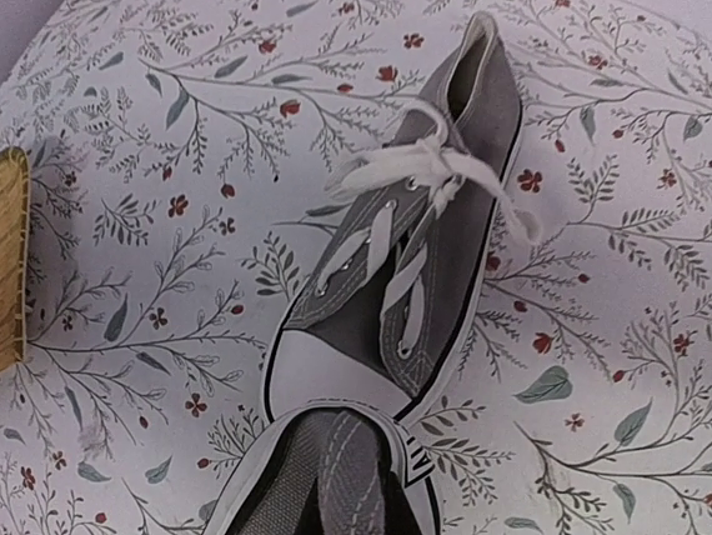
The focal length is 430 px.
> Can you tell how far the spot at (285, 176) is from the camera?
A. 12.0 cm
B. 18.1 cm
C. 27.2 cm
C
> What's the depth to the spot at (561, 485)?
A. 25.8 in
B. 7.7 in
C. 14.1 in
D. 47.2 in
B
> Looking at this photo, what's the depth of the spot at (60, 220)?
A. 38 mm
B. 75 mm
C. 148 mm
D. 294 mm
D
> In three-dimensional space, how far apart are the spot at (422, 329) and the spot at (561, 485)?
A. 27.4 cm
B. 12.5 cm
B
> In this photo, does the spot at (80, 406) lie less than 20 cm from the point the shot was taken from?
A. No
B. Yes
A
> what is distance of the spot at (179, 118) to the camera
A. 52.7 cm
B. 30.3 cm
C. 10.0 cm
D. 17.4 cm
B
